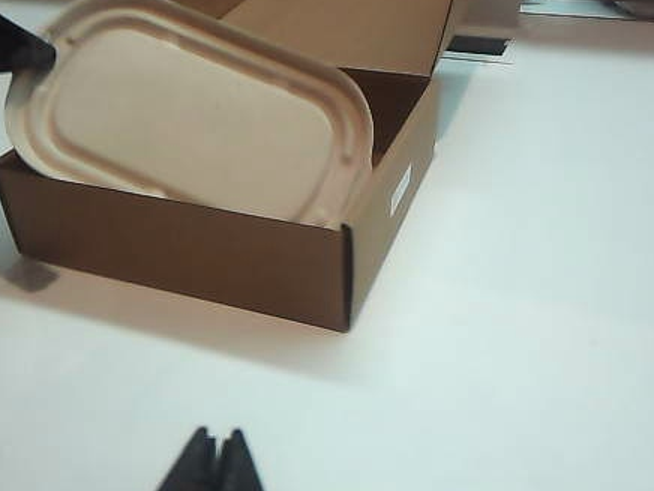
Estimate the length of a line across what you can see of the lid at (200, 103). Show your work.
True size ~ 19.5 cm
Opposite edges: (18, 70), (370, 135)
Size in the image = sqrt((370 - 18)**2 + (135 - 70)**2) = 358 px
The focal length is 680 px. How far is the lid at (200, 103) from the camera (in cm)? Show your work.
Distance from the camera = focal length * true size / size in the image = 680 * 19.5 / 358 = 37.0 cm
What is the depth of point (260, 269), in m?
0.33
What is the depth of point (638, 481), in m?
0.25
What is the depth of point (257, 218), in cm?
31.0
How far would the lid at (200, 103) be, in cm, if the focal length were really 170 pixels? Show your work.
Distance from the camera = focal length * true size / size in the image = 170 * 19.5 / 358 = 9.3 cm
